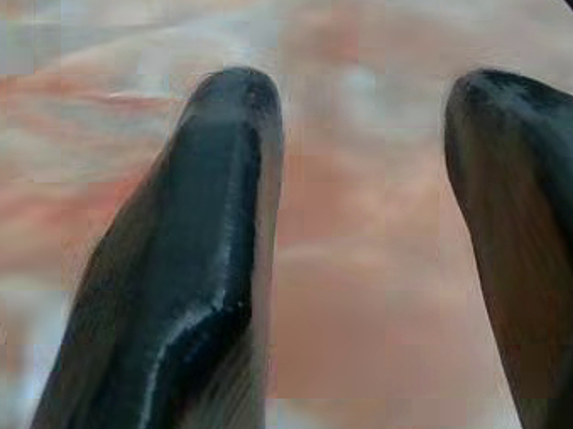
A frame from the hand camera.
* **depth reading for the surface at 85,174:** 22 cm
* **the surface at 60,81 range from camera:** 27 cm
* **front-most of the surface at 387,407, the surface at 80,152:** the surface at 387,407
